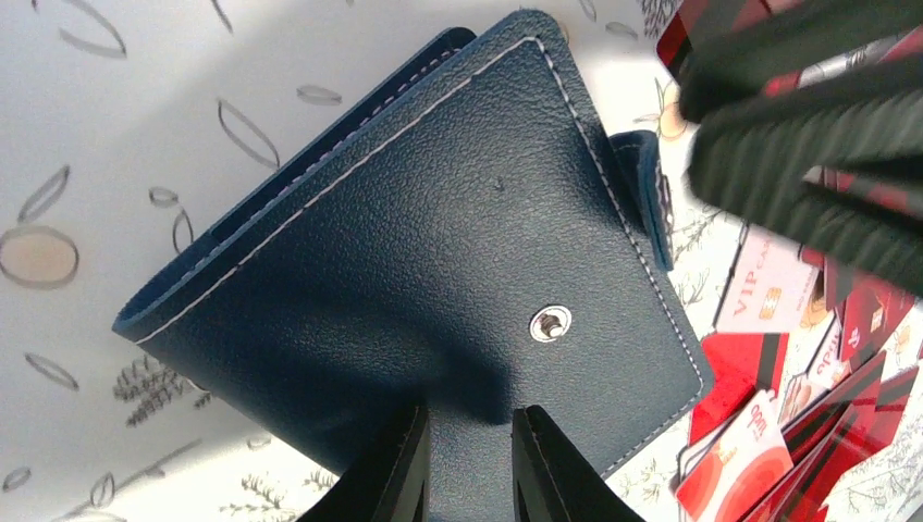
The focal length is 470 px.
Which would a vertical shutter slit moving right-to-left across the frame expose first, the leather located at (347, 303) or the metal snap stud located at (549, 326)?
The metal snap stud

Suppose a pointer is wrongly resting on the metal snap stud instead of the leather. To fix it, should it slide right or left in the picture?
Left

